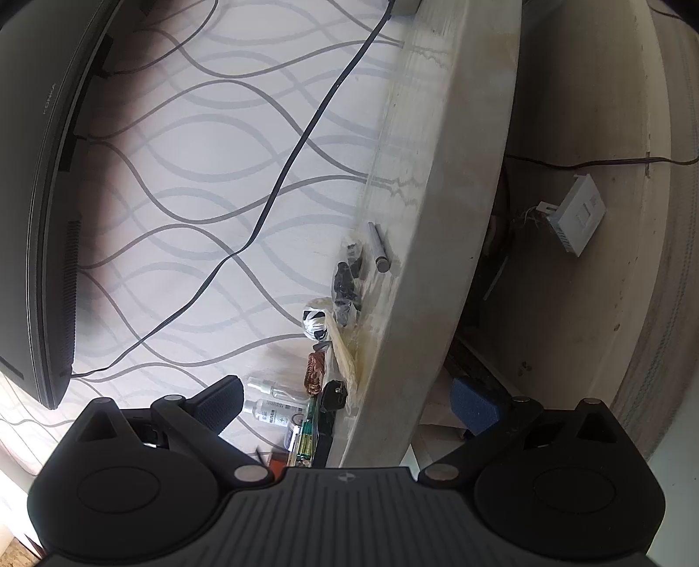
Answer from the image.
please estimate depth for point [393, 451]
=> Estimated at 15.4 centimeters.
please estimate depth for point [88, 207]
=> Estimated at 48.0 centimeters.
please estimate depth for point [246, 74]
=> Estimated at 44.0 centimeters.
please estimate depth for point [374, 71]
=> Estimated at 43.2 centimeters.
please estimate depth for point [158, 300]
=> Estimated at 51.7 centimeters.
please estimate depth for point [547, 273]
=> Estimated at 23.5 centimeters.
Quick one: depth of point [180, 79]?
=> It's 43.9 centimeters away.
What's the as-the-crow-flies distance from point [158, 300] to point [547, 273]?
=> Roughly 58.0 centimeters.
